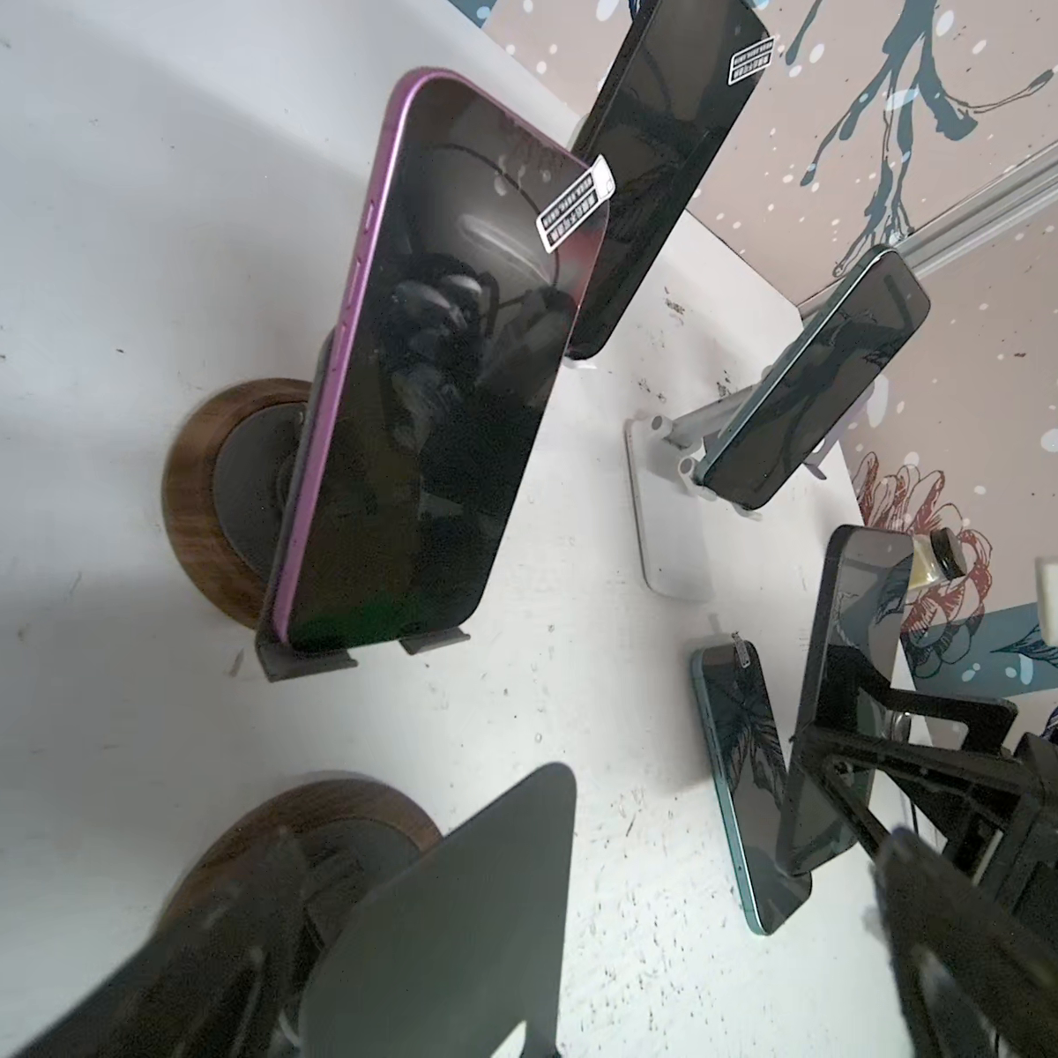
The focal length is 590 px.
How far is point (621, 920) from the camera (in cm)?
26.2
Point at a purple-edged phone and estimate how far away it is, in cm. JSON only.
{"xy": [463, 295], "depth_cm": 15.6}
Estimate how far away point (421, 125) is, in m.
0.131
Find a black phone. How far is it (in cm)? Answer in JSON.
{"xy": [727, 677], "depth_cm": 37.1}
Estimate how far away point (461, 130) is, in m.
0.137
